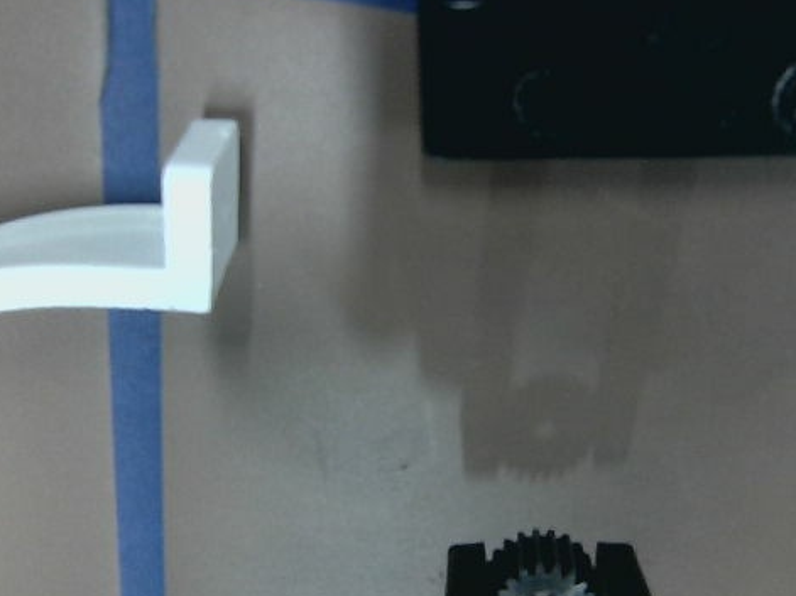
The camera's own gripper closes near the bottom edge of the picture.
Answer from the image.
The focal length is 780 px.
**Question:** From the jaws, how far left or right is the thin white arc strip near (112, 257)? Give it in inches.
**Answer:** left: 2.8

